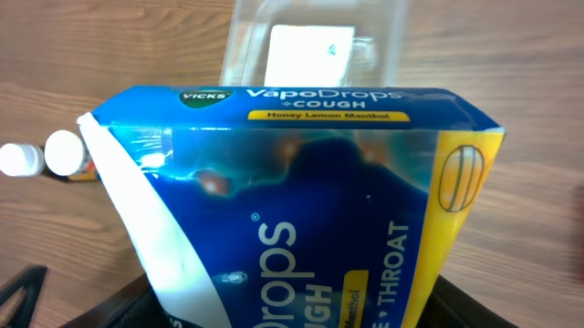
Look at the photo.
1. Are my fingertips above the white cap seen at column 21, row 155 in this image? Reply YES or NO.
NO.
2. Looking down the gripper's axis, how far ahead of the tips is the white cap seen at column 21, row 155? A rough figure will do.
About 18 centimetres.
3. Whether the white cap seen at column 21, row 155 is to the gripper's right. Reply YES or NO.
NO.
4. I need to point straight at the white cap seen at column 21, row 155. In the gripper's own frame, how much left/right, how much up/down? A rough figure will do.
Left: 25 centimetres; down: 4 centimetres.
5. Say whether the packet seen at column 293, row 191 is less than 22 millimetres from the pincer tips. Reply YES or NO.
NO.
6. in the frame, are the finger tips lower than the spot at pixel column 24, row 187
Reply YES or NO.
YES.
